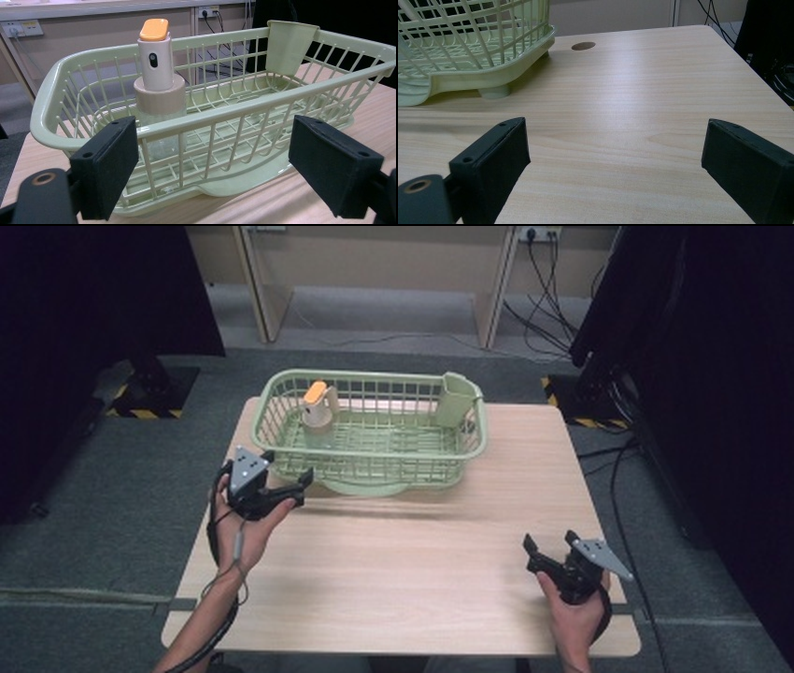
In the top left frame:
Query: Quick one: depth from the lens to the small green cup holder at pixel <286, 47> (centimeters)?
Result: Approx. 36.7 cm.
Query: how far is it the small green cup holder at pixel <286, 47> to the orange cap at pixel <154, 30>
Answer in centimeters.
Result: Approx. 26.5 cm.
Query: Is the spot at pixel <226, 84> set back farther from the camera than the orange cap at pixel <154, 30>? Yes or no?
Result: Yes.
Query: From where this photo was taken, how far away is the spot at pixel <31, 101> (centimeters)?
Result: Approx. 133.5 cm.
